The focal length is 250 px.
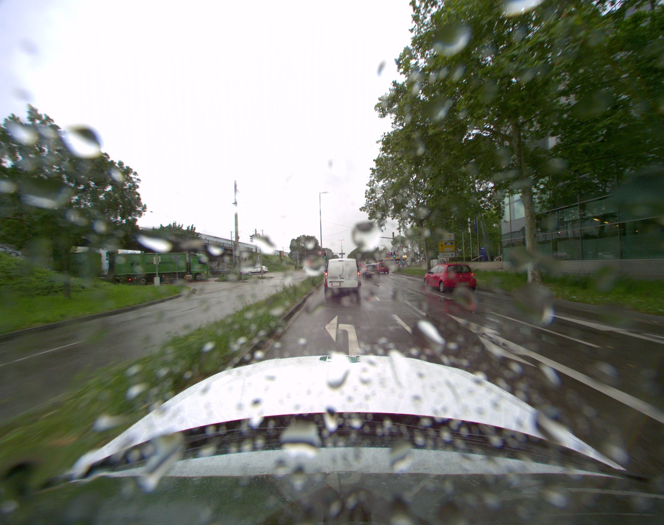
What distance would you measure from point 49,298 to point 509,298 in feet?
70.0

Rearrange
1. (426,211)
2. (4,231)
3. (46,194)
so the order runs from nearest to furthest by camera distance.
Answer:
(4,231) < (46,194) < (426,211)

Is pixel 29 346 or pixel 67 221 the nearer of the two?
pixel 29 346

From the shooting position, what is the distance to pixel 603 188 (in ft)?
87.7

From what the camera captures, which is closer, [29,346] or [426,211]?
[29,346]

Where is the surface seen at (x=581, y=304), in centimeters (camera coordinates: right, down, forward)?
(774, 135, 785)

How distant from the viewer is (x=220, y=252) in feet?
188

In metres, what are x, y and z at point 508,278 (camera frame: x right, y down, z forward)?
(10.52, 1.02, 15.22)

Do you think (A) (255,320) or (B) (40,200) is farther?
(B) (40,200)

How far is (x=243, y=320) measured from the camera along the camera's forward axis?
5.10m

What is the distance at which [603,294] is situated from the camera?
872 cm

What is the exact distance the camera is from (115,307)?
35.7ft

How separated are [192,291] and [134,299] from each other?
6.61 m

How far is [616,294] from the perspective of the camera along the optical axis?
7505mm

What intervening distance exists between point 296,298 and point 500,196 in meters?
15.4

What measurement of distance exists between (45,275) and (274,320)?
2124 centimetres

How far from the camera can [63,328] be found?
837cm

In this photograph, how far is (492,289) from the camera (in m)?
12.5

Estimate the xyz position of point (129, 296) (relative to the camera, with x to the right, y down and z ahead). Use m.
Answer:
(-11.32, 1.91, 13.57)

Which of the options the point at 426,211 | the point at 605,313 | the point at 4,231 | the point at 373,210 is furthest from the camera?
the point at 373,210

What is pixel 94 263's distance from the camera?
27569 millimetres

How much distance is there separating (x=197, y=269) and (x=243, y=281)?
998 cm

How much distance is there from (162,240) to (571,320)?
4571cm
